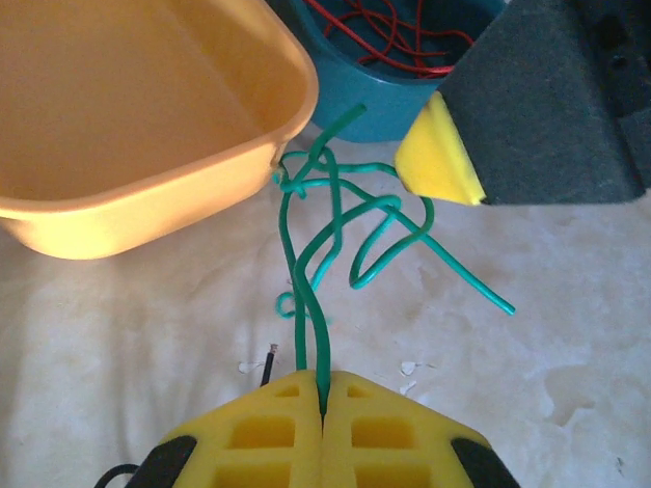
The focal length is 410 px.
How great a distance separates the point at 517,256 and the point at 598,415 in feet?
0.329

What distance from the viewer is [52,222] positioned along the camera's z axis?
0.138m

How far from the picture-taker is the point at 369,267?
0.765 ft

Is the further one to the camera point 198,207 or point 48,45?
point 48,45

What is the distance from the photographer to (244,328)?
19.7 cm

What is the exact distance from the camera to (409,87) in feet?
0.723

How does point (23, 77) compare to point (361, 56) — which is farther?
point (361, 56)

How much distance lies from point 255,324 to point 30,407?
9.6 centimetres

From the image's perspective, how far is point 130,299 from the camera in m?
0.188

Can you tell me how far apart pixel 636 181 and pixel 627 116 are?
0.014m

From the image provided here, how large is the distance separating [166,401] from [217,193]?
0.308ft

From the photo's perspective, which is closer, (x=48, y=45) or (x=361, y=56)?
(x=48, y=45)

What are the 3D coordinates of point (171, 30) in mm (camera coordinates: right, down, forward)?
(-103, -143, 271)

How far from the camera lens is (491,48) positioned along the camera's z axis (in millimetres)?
96

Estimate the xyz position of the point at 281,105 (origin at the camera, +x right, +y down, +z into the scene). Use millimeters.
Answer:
(-24, -75, 221)

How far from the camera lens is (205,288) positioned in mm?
201

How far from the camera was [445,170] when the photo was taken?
0.390ft

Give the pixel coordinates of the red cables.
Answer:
(392,29)
